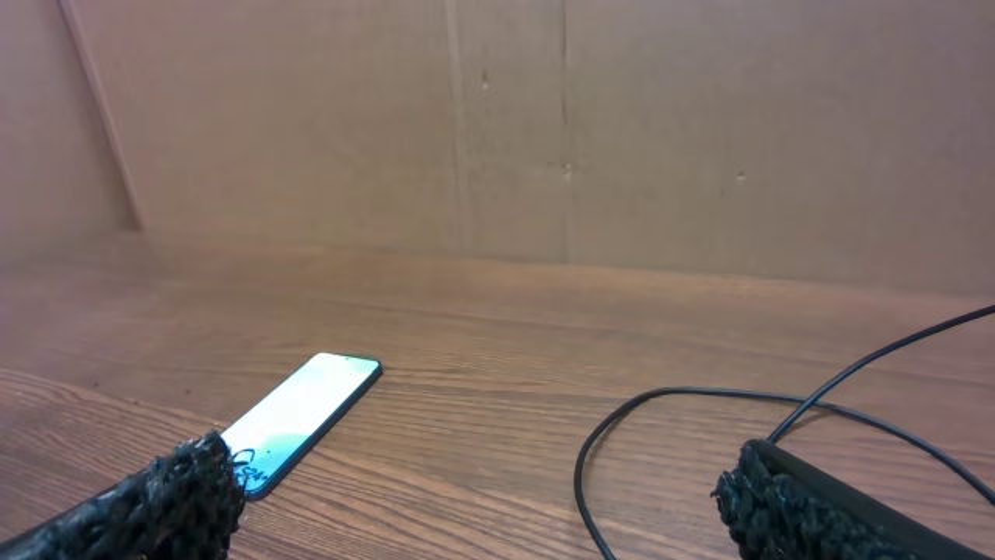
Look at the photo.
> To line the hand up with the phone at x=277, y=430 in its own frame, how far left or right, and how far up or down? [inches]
6.6 inches to the left, 7.7 inches down
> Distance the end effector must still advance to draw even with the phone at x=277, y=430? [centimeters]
23.0 centimeters
